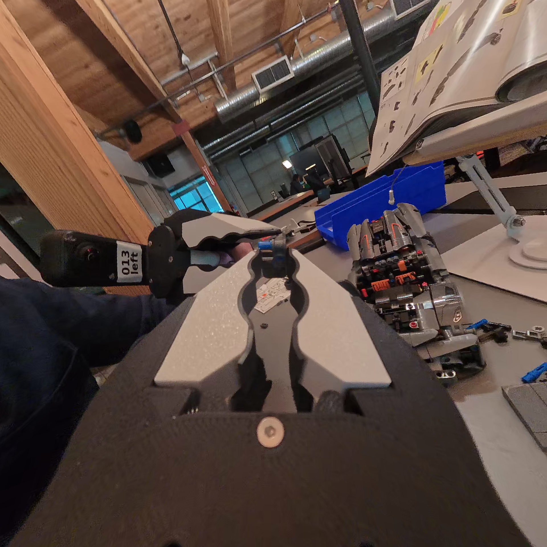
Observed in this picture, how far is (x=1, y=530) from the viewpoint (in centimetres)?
19.6

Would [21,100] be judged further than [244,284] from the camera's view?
Yes

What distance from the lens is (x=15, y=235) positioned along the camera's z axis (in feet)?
2.08

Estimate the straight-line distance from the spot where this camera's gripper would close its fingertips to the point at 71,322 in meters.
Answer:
0.35

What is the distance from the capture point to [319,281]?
104 mm

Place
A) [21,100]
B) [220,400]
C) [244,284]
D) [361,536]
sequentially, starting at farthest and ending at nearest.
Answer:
[21,100] → [244,284] → [220,400] → [361,536]

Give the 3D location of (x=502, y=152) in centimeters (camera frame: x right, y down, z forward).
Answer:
(213.9, -113.1, 214.7)

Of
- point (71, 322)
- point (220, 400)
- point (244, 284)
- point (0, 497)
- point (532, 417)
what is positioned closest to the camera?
point (220, 400)

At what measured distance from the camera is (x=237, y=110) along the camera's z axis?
14.227 feet

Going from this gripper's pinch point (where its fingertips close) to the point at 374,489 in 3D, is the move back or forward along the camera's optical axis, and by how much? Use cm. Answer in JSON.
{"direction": "back", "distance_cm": 11.1}

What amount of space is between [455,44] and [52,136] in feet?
2.72

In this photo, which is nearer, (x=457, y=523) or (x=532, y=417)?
(x=457, y=523)

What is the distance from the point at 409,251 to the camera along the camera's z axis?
12.78 inches

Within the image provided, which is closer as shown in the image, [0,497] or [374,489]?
[374,489]

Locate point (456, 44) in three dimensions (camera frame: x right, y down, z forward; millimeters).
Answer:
(218, -273, 273)

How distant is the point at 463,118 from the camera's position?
0.820 feet

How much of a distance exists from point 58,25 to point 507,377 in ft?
13.84

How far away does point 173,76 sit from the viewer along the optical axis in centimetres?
385.0

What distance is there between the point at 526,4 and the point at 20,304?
62.0 cm

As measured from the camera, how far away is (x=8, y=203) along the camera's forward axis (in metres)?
2.68

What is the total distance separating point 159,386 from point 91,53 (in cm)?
446.4

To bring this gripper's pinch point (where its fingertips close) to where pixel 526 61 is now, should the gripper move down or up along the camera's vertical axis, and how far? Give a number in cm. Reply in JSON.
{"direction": "up", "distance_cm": 15.9}

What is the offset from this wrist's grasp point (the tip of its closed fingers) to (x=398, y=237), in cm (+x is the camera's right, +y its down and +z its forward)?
(17.8, -3.7, 17.7)

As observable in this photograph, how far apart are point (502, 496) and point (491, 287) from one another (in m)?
0.22

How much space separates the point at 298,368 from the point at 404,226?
13.69 inches

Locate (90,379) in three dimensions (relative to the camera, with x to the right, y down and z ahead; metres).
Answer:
(-0.258, 0.149, 0.324)

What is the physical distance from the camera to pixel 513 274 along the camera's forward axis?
0.883 feet
